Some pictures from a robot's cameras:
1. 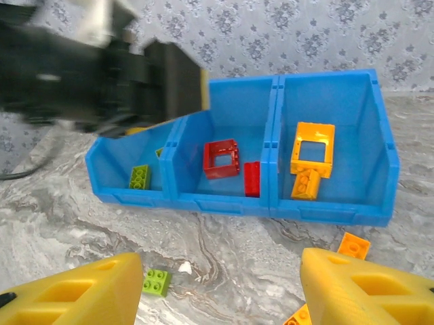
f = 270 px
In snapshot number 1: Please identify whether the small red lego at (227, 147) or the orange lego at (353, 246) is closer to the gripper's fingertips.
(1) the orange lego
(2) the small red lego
(1)

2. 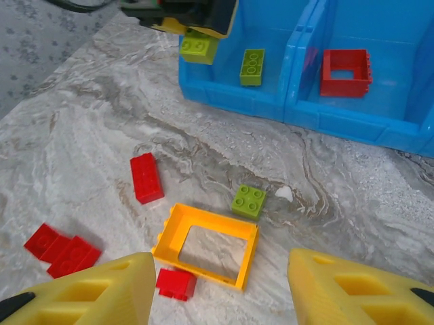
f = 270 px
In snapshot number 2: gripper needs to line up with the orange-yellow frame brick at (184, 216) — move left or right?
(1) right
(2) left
(2)

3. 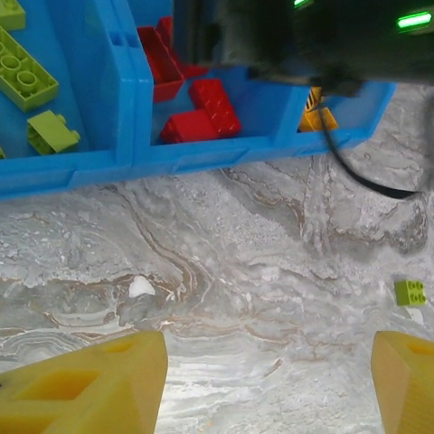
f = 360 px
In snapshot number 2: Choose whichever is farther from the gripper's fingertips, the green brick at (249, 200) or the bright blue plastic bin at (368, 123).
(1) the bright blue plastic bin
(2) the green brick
(1)

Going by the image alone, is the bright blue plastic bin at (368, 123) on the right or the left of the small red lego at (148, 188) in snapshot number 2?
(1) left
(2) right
(2)

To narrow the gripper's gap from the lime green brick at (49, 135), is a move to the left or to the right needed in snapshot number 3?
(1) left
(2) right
(1)

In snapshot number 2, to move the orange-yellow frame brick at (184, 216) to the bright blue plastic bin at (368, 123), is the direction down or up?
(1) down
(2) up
(2)

